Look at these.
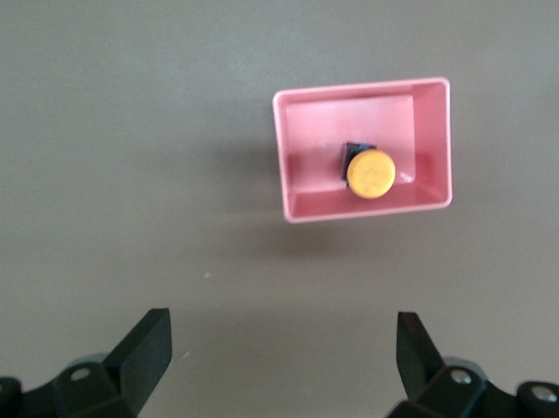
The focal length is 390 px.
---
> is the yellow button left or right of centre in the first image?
right
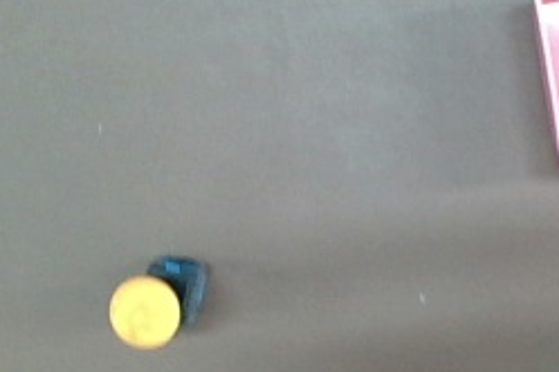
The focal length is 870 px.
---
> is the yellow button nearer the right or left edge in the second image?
left
